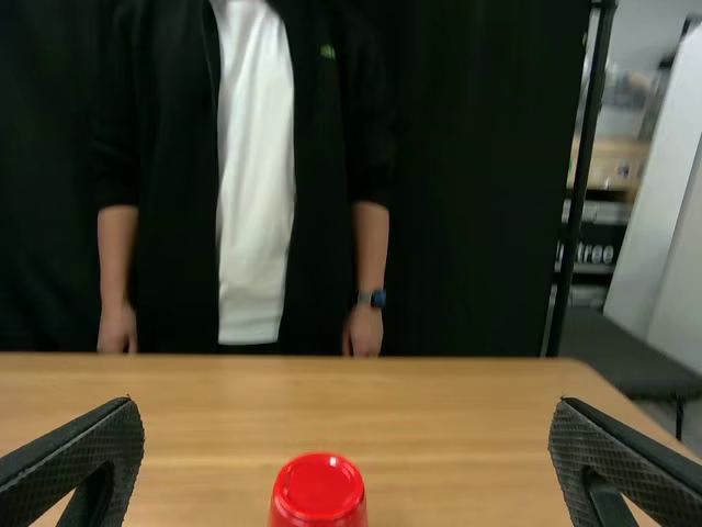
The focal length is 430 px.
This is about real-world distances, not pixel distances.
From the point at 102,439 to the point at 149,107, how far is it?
0.727 meters

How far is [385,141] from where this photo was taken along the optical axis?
0.735m

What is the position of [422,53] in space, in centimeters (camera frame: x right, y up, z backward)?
(13.5, 36.5, -72.7)

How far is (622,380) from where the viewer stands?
1487mm

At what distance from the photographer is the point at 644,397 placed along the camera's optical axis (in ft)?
4.894

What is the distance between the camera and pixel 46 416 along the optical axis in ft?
1.706

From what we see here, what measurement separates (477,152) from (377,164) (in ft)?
0.594

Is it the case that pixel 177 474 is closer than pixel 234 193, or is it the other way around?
pixel 177 474

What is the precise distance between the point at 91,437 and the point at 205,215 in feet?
2.195

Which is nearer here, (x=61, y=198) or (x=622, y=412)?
(x=622, y=412)

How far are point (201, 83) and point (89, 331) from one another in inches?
22.14

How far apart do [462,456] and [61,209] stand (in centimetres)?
82.5

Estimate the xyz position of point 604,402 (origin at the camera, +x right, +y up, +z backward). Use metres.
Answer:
(0.369, -0.194, -0.597)

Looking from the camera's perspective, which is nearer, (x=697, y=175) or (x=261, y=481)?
(x=261, y=481)

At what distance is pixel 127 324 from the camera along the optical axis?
784 millimetres

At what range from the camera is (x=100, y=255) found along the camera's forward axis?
2.566 feet

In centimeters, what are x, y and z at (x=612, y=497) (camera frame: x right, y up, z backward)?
(5.1, -4.4, -8.0)

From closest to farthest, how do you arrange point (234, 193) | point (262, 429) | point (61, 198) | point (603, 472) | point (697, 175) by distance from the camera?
point (603, 472)
point (262, 429)
point (234, 193)
point (61, 198)
point (697, 175)

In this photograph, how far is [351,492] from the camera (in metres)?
0.285

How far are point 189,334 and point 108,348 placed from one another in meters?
0.157

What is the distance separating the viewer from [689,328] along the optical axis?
1748mm

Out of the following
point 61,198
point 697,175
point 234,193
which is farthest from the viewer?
point 697,175

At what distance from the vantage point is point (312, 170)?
701 millimetres
